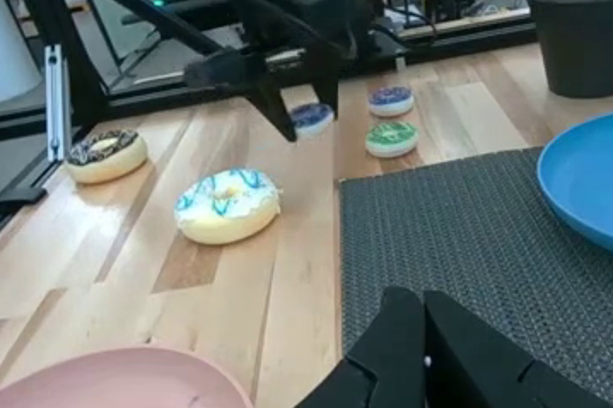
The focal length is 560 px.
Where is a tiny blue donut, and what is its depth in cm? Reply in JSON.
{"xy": [390, 99], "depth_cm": 59.0}
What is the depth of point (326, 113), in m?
0.550
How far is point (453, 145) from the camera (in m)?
0.519
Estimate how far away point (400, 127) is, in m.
0.531
